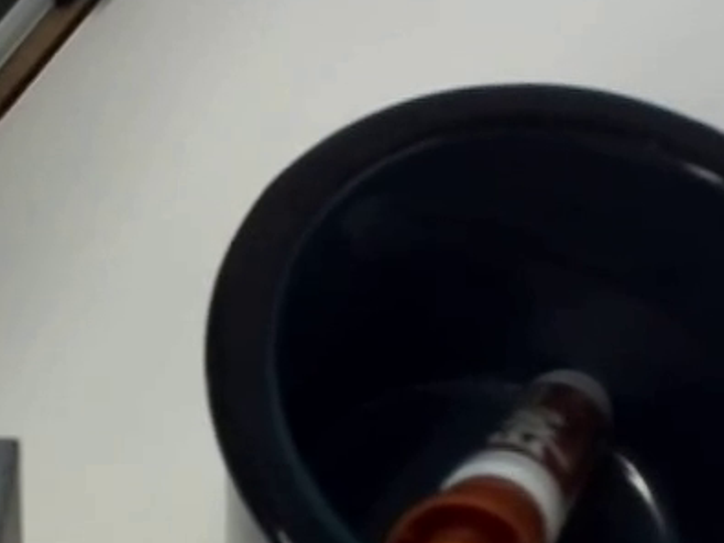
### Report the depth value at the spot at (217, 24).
Around 35.8 cm

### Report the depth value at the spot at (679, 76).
Around 35.9 cm

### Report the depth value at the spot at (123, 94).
Around 34.3 cm

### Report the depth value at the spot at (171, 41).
Around 35.3 cm

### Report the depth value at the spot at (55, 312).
Around 30.4 cm

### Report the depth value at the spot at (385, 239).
Around 23.6 cm

